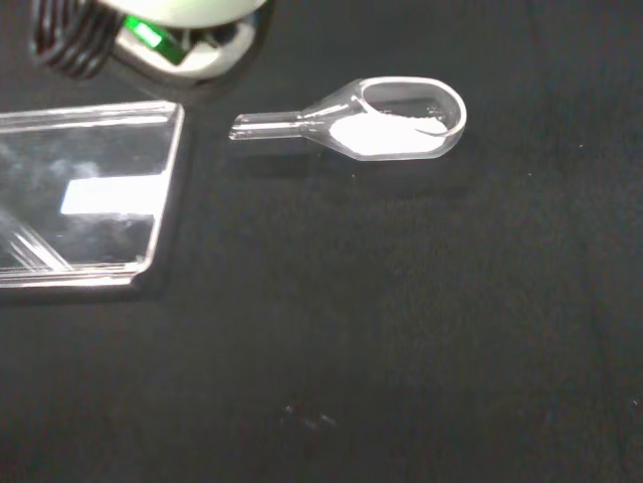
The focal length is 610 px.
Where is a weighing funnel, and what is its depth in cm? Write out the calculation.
Position in the image: (388, 120)
Opposite edges: (232, 123), (467, 116)
Size in pixels = √((467 − 232)² + (123 − 116)²) = 235 px
True size ≈ 11.1 cm
Distance from the camera = focal length × true size / size in pixels = 610 × 11.1 / 235 = 28.8 cm
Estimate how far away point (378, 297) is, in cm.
24.3
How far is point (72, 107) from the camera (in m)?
0.33
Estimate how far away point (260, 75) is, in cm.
31.8
